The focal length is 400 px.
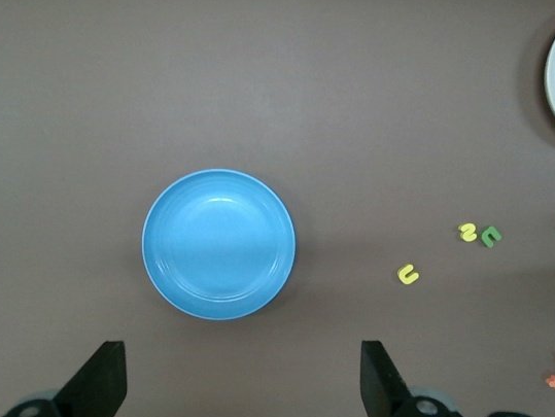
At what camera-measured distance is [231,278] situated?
0.537 m

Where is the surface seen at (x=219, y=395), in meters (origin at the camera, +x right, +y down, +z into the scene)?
(-0.081, 0.262, 0.561)

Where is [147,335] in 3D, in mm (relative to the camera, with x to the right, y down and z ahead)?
(-178, 173, 546)

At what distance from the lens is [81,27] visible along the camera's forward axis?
1.636 ft

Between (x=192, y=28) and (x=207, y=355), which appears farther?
(x=207, y=355)

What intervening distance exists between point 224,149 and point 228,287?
7.26 inches

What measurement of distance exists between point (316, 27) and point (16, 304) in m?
0.546

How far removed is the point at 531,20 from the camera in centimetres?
52.9

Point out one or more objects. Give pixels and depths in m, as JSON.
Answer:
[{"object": "blue plate", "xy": [217, 244], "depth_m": 0.532}]

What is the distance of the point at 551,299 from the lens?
57.2 centimetres

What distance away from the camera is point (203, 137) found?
1.714 ft

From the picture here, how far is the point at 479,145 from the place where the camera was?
1.782 ft

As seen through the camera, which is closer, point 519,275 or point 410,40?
point 410,40

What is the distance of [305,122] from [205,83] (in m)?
0.140

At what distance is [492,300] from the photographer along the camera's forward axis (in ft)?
1.863

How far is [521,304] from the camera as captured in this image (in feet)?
1.872

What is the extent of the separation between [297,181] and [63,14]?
37.0 centimetres
